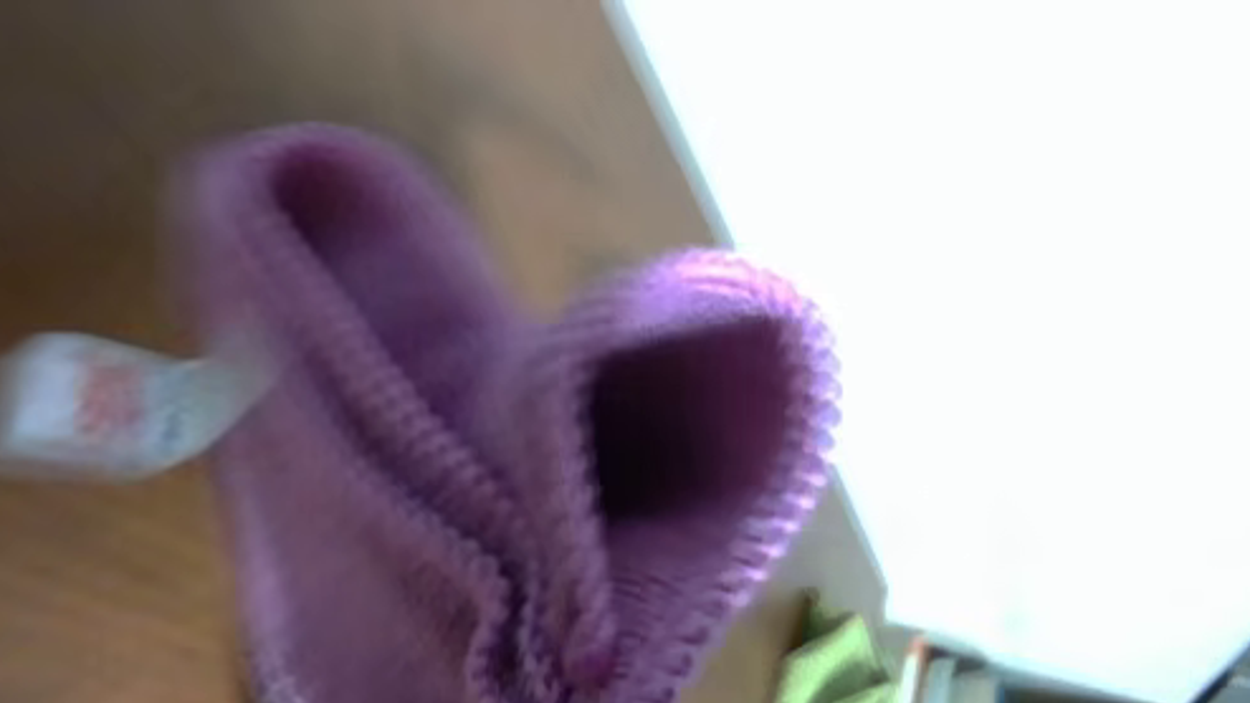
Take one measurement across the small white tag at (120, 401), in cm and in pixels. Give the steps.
Real size ≈ 2.6 cm
Edge pixels: (115, 478), (125, 345)
Size in the image = √((125 - 115)² + (478 - 345)²) = 133 px
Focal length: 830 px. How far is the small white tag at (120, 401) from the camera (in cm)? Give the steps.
Distance from the camera = focal length · real size / size in the image = 830 · 2.6 / 133 = 16.2 cm
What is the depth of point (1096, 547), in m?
0.760
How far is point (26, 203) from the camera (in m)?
0.140
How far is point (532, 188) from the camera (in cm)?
26.9
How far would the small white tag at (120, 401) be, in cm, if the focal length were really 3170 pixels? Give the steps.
Distance from the camera = focal length · real size / size in the image = 3170 · 2.6 / 133 = 62.0 cm
